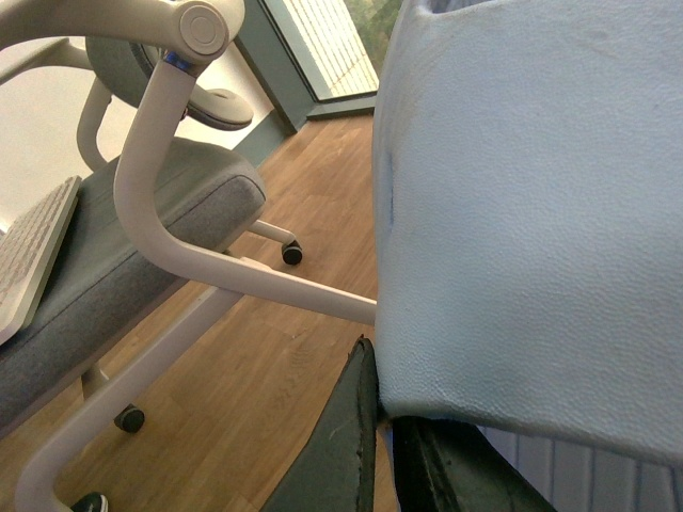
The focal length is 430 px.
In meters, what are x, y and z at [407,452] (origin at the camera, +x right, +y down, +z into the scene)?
(0.011, 0.031, 0.069)

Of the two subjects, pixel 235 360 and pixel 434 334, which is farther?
pixel 235 360

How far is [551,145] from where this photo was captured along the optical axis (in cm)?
6.3

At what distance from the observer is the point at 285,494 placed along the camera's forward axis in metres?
0.057

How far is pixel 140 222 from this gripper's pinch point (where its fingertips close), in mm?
340

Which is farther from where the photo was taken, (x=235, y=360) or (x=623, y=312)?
(x=235, y=360)

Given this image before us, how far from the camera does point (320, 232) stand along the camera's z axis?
1128 mm

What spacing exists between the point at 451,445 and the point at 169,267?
1.268ft

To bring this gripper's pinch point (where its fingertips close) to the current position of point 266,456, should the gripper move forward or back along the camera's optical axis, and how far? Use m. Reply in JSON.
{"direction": "forward", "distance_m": 0.632}

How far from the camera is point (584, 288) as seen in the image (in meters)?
0.057

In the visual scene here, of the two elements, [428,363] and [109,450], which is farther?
[109,450]

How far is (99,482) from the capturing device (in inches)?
35.51

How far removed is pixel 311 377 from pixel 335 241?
0.371m

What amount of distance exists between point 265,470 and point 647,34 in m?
0.777

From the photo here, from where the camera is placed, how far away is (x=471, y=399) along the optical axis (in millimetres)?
65

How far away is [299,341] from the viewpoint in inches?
35.53

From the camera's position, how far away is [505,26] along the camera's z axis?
73mm

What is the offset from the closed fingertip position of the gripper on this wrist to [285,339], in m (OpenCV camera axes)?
(-0.128, 0.148, 0.826)

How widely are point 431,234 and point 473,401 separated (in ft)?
0.089

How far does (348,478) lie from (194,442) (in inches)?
35.34

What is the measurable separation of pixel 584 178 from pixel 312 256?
3.318 feet

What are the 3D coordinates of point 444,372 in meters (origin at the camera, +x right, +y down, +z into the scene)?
(0.017, 0.018, 0.067)

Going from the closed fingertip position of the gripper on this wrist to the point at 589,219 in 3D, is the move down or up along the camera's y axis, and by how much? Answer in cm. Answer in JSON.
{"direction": "up", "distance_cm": 2.7}

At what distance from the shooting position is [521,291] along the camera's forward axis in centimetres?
6.1

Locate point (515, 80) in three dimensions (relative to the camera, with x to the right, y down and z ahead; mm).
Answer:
(28, -29, 68)
